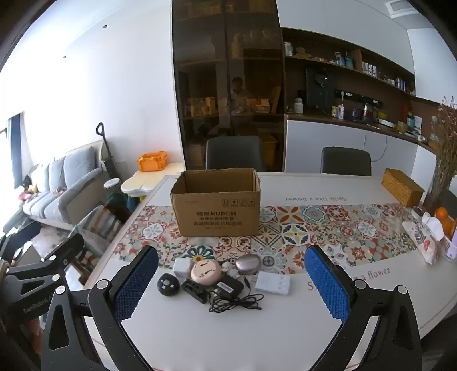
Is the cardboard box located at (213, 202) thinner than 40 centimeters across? yes
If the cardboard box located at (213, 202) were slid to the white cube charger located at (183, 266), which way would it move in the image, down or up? down
